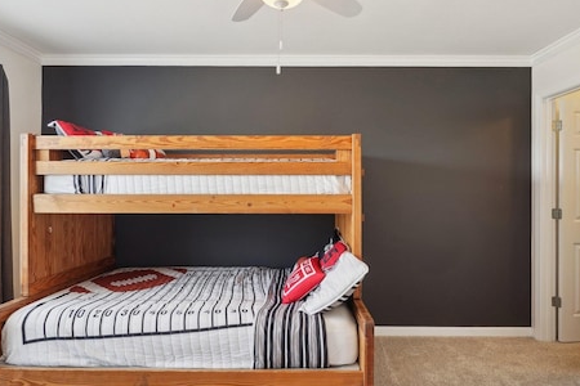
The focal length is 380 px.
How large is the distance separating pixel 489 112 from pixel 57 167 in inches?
122

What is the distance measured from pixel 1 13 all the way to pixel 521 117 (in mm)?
3749

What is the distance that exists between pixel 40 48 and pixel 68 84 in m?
0.31

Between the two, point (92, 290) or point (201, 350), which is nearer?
point (201, 350)

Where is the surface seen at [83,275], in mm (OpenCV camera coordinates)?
(-1438, 579, 2672)

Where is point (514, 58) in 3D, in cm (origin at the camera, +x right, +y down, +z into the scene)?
(180, -107, 309)

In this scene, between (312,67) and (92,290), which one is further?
(312,67)

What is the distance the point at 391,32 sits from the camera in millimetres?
2640

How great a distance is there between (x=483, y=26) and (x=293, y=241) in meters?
2.03

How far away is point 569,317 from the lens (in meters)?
2.99

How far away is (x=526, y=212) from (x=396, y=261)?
1.12m

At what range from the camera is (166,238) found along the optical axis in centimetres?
317

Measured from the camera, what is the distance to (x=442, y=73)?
3.12 m

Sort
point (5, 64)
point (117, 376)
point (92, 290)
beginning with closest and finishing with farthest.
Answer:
point (117, 376) → point (92, 290) → point (5, 64)

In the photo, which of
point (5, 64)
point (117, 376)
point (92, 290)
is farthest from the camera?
point (5, 64)

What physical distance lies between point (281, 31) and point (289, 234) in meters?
1.53

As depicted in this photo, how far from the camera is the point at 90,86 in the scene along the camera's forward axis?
124 inches

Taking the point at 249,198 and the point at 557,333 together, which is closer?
the point at 249,198

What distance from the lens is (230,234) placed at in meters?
3.15

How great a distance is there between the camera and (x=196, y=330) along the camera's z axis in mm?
1828

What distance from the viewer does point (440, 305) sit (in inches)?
123

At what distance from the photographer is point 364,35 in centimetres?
269

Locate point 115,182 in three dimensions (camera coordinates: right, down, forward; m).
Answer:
(-0.96, -0.06, 2.11)
